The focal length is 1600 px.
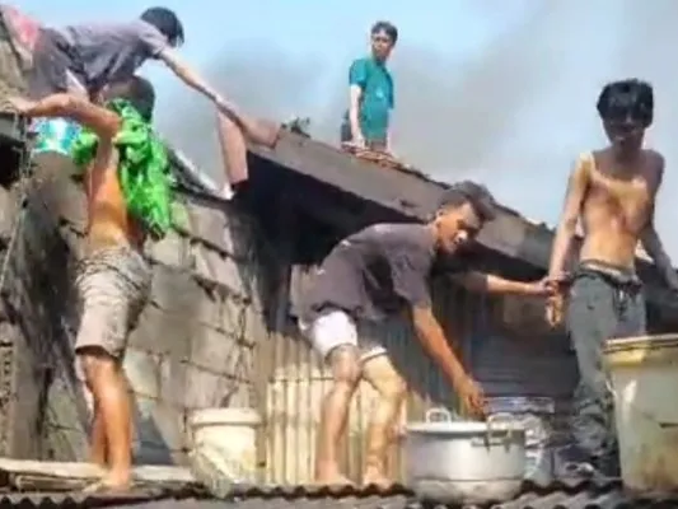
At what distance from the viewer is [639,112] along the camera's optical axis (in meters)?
6.81

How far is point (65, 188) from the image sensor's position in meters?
8.49

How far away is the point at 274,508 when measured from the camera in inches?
216

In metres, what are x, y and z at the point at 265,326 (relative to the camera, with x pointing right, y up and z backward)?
(-0.47, -0.46, -10.29)

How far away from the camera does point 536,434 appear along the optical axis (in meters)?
7.28

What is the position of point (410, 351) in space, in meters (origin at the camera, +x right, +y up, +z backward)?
(0.43, -0.59, -9.80)

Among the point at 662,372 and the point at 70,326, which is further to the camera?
the point at 70,326

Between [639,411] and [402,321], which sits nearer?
[639,411]

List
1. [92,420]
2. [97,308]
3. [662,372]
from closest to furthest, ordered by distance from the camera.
1. [662,372]
2. [97,308]
3. [92,420]

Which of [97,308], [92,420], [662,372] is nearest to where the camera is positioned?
[662,372]

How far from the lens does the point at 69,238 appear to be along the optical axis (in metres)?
8.55

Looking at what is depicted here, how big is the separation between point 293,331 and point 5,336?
2651 mm

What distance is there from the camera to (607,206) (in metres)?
7.19

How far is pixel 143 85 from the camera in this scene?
26.4 ft

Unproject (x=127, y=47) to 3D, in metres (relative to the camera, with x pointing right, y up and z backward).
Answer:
(-1.09, 1.07, -8.27)

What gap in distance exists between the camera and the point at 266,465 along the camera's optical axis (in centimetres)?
994

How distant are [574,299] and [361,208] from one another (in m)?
2.72

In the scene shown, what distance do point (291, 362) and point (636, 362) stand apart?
16.4 ft

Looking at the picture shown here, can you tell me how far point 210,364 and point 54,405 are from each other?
65.5 inches

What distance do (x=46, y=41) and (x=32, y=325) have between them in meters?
1.47

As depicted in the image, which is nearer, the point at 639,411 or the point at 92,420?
the point at 639,411

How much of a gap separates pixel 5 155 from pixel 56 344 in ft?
3.39

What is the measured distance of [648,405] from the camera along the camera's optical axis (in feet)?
17.4
